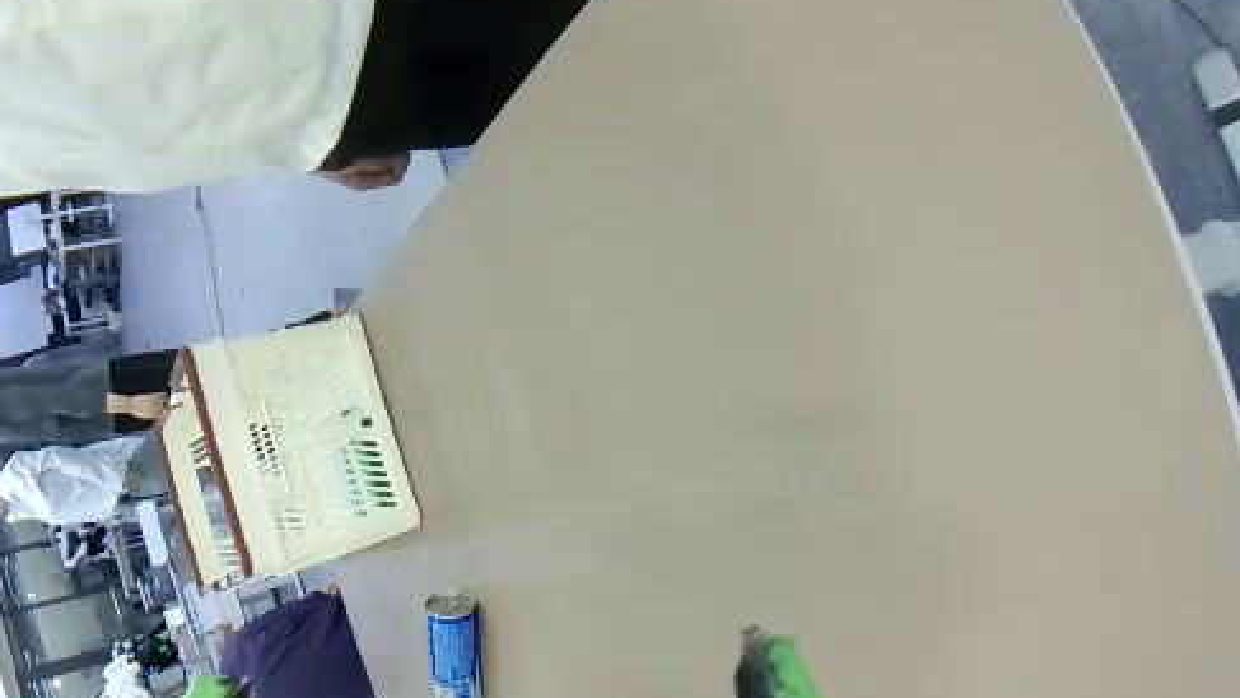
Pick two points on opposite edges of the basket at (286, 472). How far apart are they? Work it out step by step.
True size ~ 25.4 cm
Edges: (245, 339), (313, 563)
Size in the image = sqrt((313 - 245)**2 + (563 - 339)**2) = 234 px
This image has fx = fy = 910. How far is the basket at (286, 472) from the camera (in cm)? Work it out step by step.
Distance = focal length * true size / size in the image = 910 * 25.4 / 234 = 98.8 cm
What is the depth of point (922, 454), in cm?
43.4
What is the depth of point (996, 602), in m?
0.410
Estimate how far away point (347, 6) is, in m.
0.677
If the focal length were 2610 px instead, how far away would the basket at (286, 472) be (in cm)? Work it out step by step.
Distance = focal length * true size / size in the image = 2610 * 25.4 / 234 = 283.3 cm
